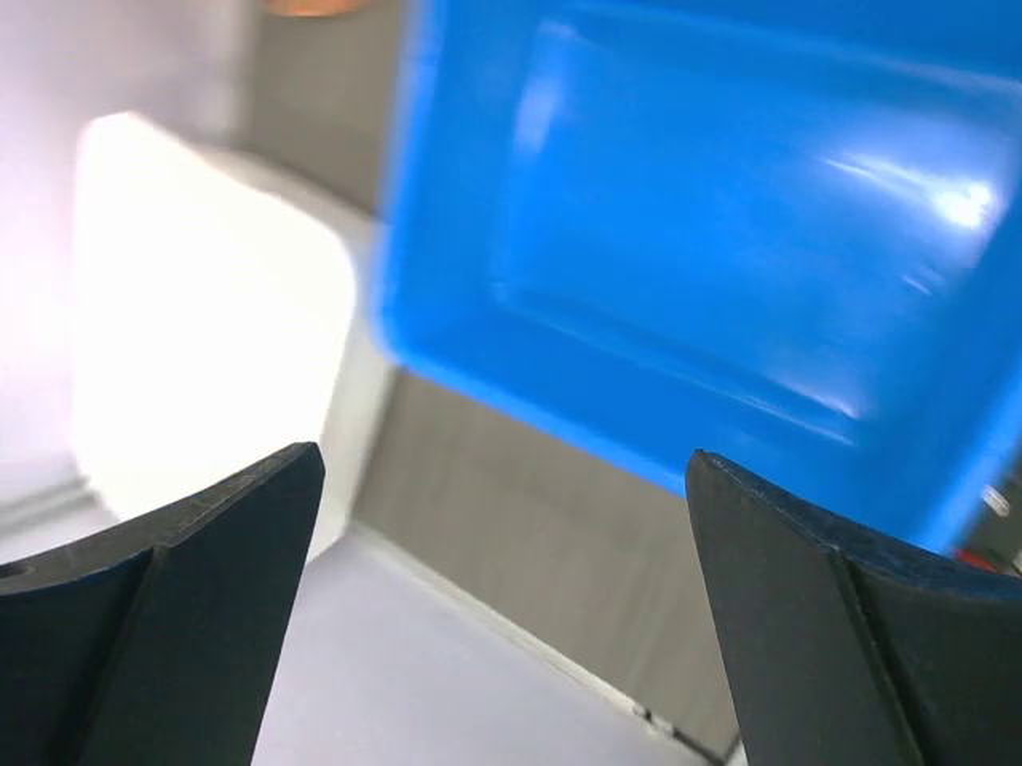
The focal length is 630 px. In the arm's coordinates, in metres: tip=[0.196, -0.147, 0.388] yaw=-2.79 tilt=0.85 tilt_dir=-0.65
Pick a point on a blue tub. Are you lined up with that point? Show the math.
Blue tub: at (719, 240)
Going straight down, the gripper lands at: (769, 328)
Error right in the image ≈ -0.040 m
Error up in the image ≈ 0.064 m
Image right, in the arm's axes = (cos(yaw), sin(yaw)) = (cos(-2.79), sin(-2.79)) = (-0.939, -0.344)
Image up, in the arm's axes = (-sin(yaw), cos(yaw)) = (0.344, -0.939)
Move = error right · image right + error up · image up = -0.040 · (-0.939, -0.344) + 0.064 · (0.344, -0.939) = (0.060, -0.046) m
New position = tip + move = (0.196, -0.147) + (0.060, -0.046) = (0.256, -0.193) m
Distance to move = √(0.060² + (-0.046)²) = 0.076 m
Lined up (within 0.02 m)? 0.076 ≥ 0.02, so no
